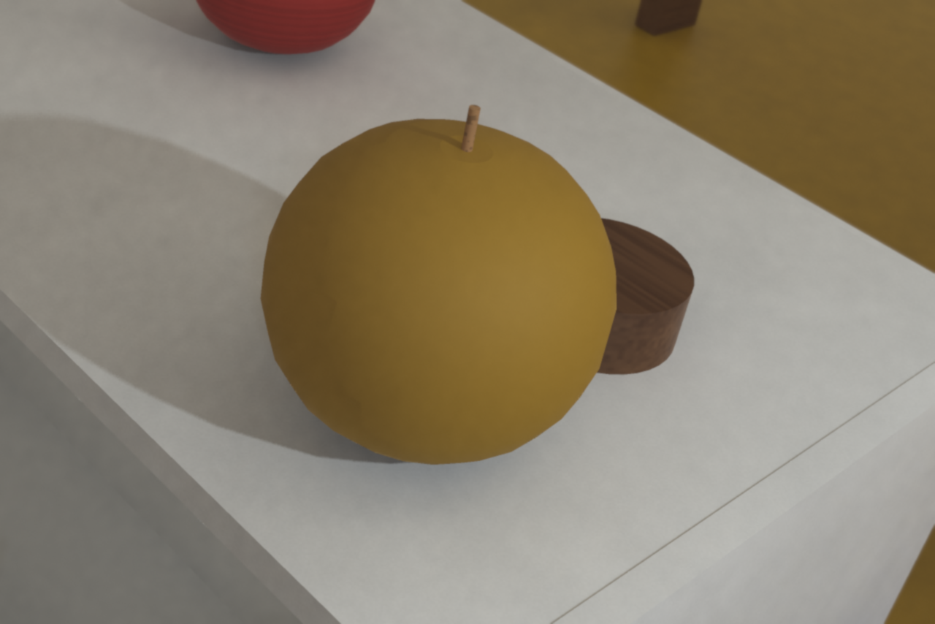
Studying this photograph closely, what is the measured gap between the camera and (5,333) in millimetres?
550

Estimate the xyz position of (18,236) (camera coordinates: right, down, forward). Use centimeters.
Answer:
(-12.2, -2.1, 37.4)

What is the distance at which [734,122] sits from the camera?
2.76 m

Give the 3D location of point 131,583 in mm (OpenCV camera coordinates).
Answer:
(-119, 96, 486)

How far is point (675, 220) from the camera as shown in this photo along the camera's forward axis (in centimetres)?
44.2

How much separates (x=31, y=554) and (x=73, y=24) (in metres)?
0.19

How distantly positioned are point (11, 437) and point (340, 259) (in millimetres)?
299

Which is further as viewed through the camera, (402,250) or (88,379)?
(88,379)

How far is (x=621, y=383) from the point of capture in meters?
0.37

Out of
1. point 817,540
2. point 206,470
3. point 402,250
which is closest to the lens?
point 402,250

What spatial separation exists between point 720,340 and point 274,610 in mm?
180

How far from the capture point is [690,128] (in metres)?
2.70

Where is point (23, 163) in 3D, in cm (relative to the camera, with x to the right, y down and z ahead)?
(-13.1, -4.4, 40.3)

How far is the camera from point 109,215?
15.33 inches

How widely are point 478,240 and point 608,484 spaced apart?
0.271 ft

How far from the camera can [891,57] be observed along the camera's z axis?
3181mm

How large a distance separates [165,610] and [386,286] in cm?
24.4

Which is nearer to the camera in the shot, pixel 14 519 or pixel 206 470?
pixel 206 470

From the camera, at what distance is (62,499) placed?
1.683 feet

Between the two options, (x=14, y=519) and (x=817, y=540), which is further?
(x=14, y=519)

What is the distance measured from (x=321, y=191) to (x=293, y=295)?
0.077 ft

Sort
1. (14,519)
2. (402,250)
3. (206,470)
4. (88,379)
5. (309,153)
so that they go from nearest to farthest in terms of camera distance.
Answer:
(402,250) < (206,470) < (88,379) < (309,153) < (14,519)

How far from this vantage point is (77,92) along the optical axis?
44.3 cm
